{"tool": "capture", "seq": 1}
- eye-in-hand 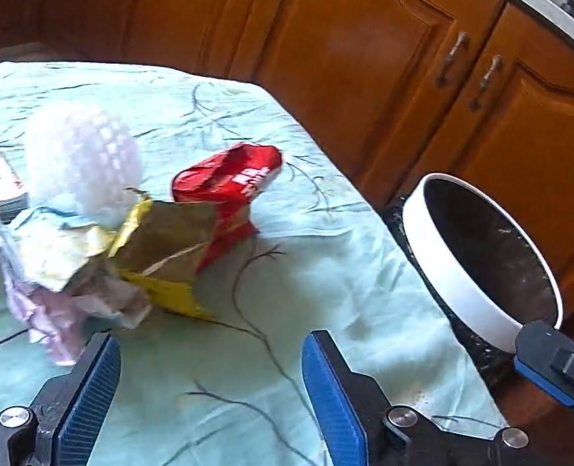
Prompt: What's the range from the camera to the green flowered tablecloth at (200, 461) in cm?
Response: ~15.5 cm.

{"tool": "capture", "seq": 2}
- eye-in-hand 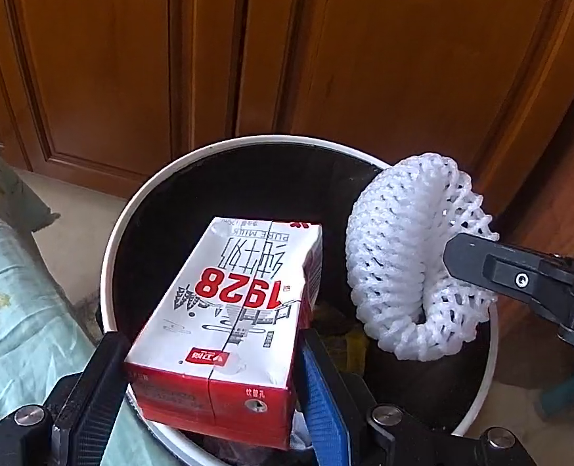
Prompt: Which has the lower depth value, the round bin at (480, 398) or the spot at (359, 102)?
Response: The round bin at (480, 398).

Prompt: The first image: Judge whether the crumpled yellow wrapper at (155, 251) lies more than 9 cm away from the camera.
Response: Yes.

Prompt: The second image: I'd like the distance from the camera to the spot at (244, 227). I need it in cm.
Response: ~15.4 cm.

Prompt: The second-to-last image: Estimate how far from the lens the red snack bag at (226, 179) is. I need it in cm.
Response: ~21.4 cm.

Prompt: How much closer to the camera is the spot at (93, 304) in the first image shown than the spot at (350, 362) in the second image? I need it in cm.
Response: 11.8 cm.

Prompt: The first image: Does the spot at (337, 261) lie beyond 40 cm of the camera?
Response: No.

